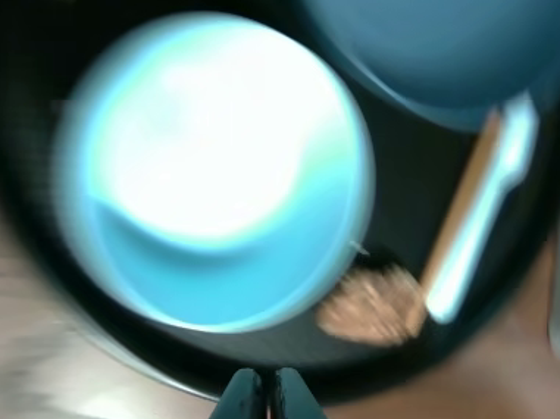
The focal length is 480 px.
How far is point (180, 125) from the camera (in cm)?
21.6
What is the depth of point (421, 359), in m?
0.286
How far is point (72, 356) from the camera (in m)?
0.216
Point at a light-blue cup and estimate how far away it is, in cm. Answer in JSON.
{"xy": [213, 184], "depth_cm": 22.7}
